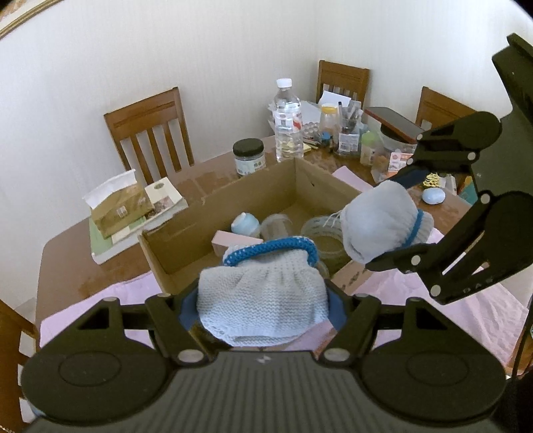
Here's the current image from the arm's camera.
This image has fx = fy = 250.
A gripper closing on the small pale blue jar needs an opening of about 1.8 inches.
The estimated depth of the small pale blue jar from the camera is 15.6 inches.
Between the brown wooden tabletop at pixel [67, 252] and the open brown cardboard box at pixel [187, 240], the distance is 14.4 inches.
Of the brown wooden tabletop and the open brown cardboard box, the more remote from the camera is the brown wooden tabletop.
